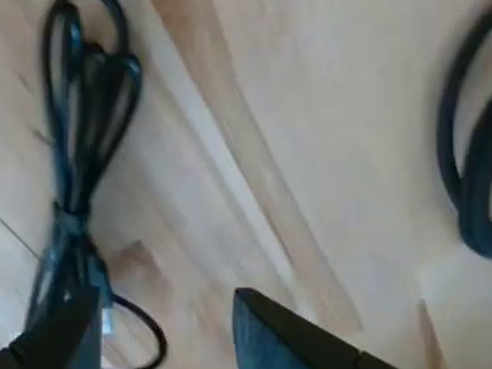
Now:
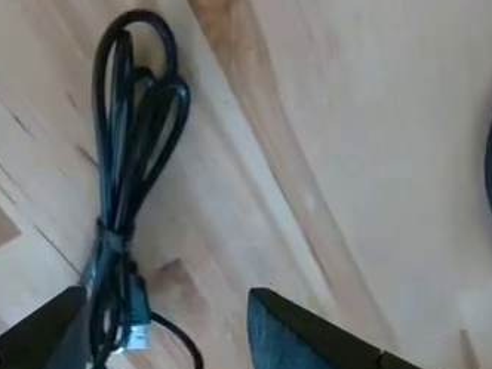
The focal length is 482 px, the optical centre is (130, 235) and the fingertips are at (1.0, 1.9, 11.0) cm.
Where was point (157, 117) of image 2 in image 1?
[111, 95]
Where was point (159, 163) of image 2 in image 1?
[114, 142]
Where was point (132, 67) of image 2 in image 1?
[81, 42]
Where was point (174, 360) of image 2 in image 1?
[137, 341]
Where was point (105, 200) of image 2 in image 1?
[60, 181]
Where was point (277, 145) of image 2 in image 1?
[233, 122]
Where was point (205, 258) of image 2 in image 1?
[165, 238]
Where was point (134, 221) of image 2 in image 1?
[91, 202]
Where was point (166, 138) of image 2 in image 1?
[121, 116]
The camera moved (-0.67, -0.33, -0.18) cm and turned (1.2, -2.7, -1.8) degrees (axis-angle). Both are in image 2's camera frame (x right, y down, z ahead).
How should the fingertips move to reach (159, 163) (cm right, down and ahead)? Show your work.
Same point in image 1: (114, 142)
Lens distortion: small
Corrected for the turn = (114, 142) rotated by (-1.2, 2.7, 1.8) degrees = (139, 152)
Shift in x = 139 - 159 = -20 px
Pixels from centre = 139 - 130 = 9 px
Depth = (focal length * move right - pixels from centre * move ahead) / shift = (482 * (-0.67) - 9 * (-0.18)) / (-20) = (-322.94 - (-1.62)) / (-20) = -321.32 / (-20) = 16.1 cm
Right of the camera = (x - centre x) * depth / focal length = (159 - 130) * 16.1 / 482 = 1.0 cm
Down from the camera = (y - centre y) * depth / focal length = (163 - 235) * 16.1 / 482 = -2.4 cm
Offset = (right, down, depth) - fingertips = (1.0, -2.4, 16.1) - (1.0, 1.9, 11.0) = (0.0, -4.3, 5.1) cm
Would the fingertips close on that exact spot? no
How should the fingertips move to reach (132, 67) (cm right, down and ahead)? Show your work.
Same point in image 1: (81, 42)
Lens distortion: small
Corrected for the turn = (81, 42) rotated by (-1.2, 2.7, 1.8) degrees = (110, 53)
Shift in x = 110 - 132 = -22 px
Pixels from centre = 110 - 130 = -20 px
Depth = (focal length * move right - pixels from centre * move ahead) / shift = (482 * (-0.67) - (-20) * (-0.18)) / (-22) = (-322.94 - 3.6) / (-22) = -326.54 / (-22) = 14.8 cm
Right of the camera = (x - centre x) * depth / focal length = (132 - 130) * 14.8 / 482 = 0.1 cm
Down from the camera = (y - centre y) * depth / focal length = (67 - 235) * 14.8 / 482 = -5.2 cm
Offset = (right, down, depth) - fingertips = (0.1, -5.2, 14.8) - (1.0, 1.9, 11.0) = (-0.9, -7.1, 3.8) cm
Would the fingertips close on that exact spot? no
